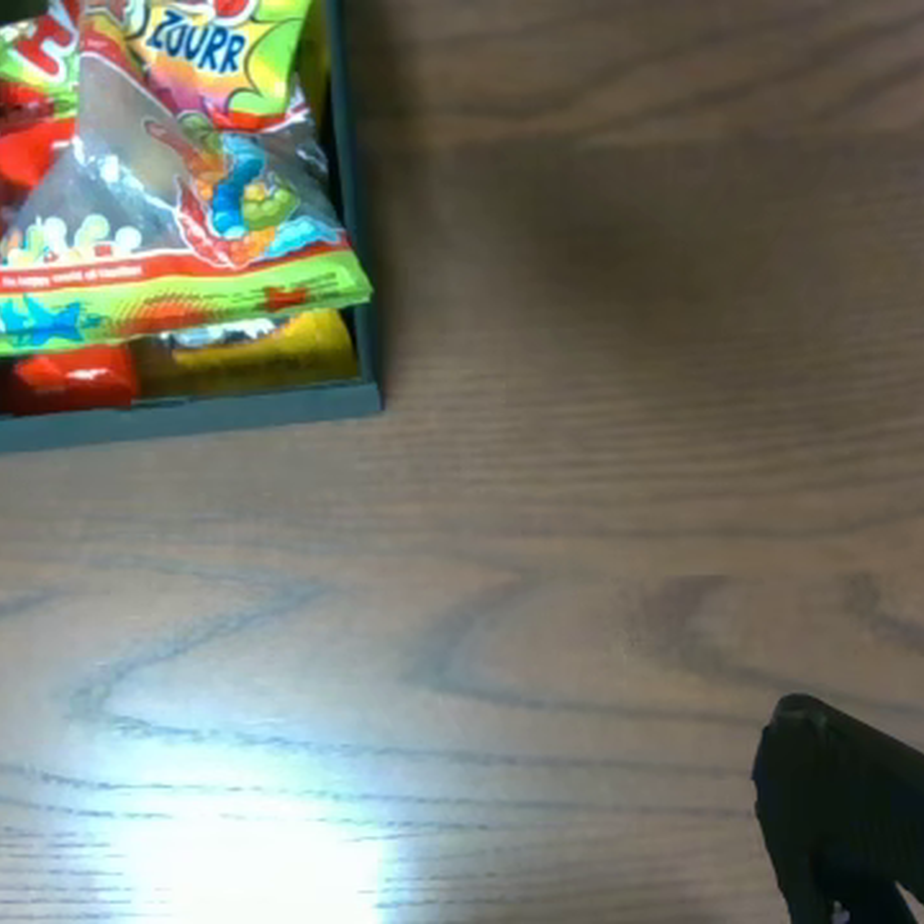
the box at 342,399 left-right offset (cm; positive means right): -0.4
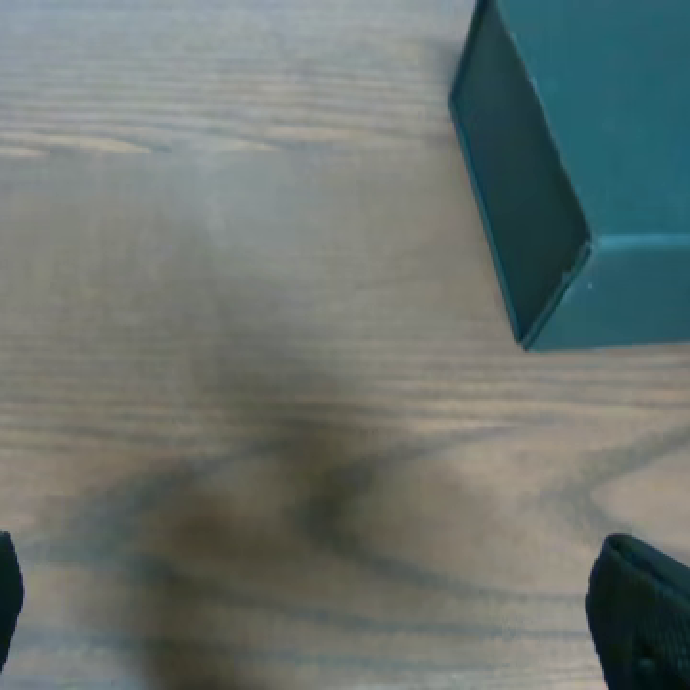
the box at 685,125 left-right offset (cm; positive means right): +16.6
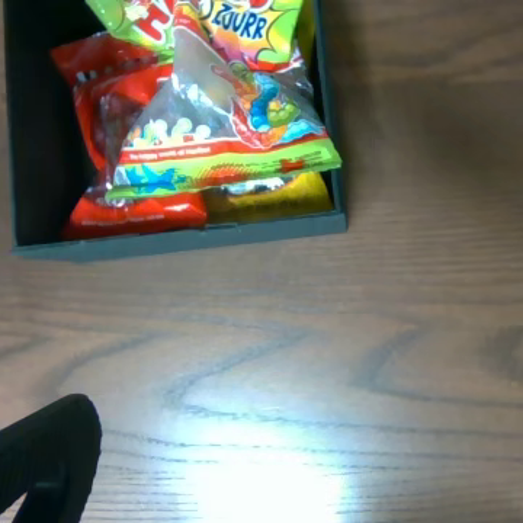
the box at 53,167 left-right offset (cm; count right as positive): -18.6
